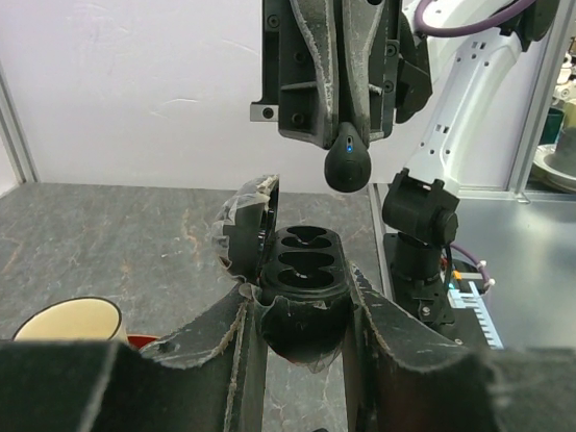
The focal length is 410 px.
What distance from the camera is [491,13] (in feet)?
1.286

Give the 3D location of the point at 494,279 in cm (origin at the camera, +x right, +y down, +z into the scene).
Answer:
(29.3, 9.0, 56.0)

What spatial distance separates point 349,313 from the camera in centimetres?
10.4

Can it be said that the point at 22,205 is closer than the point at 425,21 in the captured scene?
No

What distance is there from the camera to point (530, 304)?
1.684 ft

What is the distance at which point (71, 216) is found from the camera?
0.736 metres

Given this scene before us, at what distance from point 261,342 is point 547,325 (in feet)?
1.663

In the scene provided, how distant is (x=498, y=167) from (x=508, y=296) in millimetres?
357

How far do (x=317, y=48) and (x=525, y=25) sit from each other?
394mm

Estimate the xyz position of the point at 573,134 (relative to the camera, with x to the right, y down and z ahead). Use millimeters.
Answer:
(595, -170, 812)

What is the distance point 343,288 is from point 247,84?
2.326 ft

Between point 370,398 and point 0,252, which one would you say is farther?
point 0,252

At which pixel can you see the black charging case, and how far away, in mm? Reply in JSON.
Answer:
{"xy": [303, 280], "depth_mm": 115}

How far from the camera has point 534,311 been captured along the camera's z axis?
0.501 metres

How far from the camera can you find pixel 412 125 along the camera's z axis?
30.35 inches

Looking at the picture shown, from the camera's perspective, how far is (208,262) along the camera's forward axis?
0.609 metres

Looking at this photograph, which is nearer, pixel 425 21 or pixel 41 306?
pixel 425 21

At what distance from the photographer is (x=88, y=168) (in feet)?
2.884
